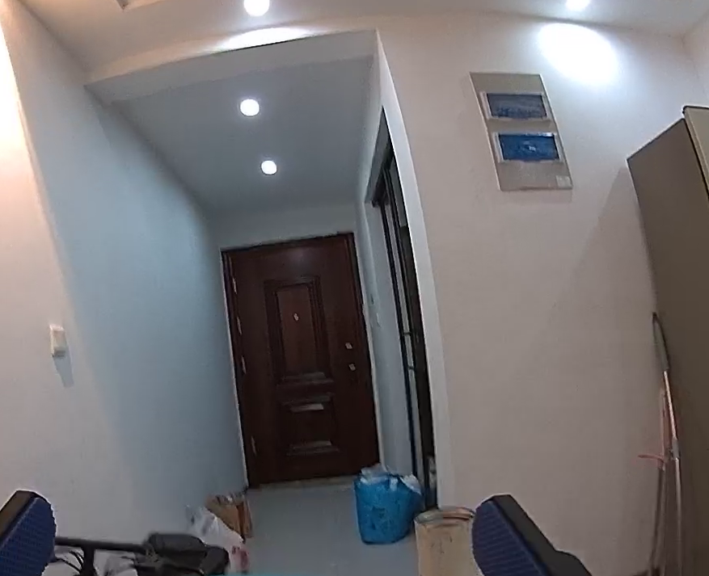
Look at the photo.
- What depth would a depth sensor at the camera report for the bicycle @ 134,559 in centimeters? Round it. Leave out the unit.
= 77
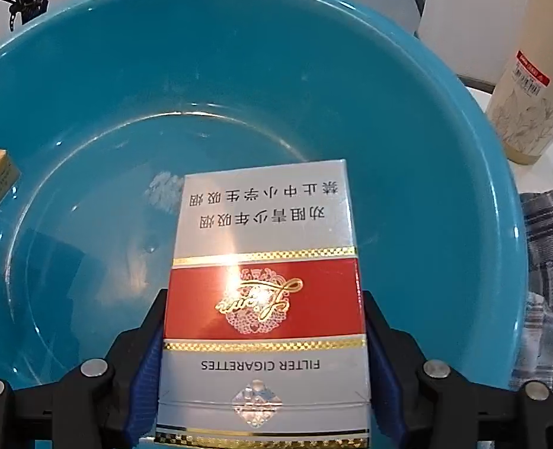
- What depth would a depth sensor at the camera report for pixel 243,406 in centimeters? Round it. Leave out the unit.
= 8
